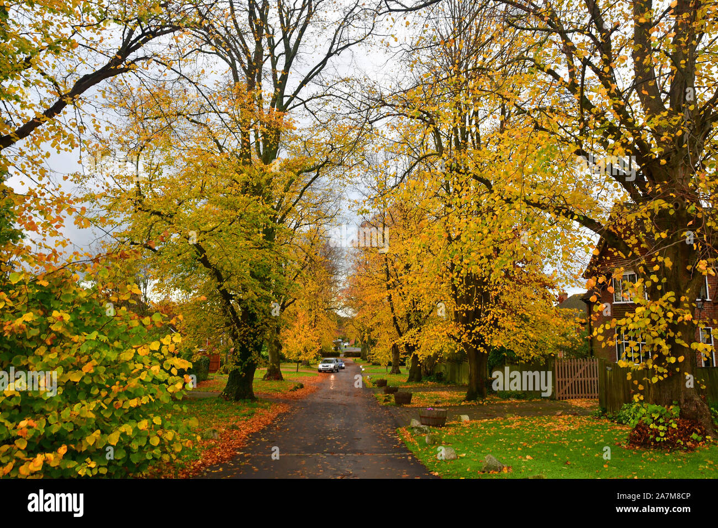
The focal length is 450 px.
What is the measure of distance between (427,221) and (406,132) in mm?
3674

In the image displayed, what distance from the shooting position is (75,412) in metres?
4.71

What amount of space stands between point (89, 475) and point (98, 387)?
3.12 ft

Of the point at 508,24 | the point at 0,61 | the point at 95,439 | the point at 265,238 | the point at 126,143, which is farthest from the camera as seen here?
the point at 265,238

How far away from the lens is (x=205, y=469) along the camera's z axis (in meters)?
8.72

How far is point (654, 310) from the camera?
6.50 m

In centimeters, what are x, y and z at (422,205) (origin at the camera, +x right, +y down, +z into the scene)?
(164, -153, 1155)

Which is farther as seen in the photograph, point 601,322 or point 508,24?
point 601,322

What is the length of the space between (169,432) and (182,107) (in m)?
13.7

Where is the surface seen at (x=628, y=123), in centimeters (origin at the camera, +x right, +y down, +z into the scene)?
(549, -286, 909)

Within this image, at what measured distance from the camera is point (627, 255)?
10.1 meters

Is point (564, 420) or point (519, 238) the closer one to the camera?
point (519, 238)

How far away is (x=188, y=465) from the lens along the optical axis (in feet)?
28.3

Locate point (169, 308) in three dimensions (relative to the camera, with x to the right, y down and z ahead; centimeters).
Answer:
(-743, 175, 1750)

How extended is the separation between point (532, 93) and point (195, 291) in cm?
1314

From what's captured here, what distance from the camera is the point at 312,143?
65.5 ft

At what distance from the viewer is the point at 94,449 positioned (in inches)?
207

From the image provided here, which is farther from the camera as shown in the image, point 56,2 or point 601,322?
point 601,322

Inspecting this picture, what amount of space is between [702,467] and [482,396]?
41.1 feet

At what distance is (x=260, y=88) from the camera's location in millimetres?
18188

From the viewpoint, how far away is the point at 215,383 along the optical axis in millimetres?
30719

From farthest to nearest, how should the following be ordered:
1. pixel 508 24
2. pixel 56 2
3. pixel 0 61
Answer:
pixel 508 24 > pixel 56 2 > pixel 0 61
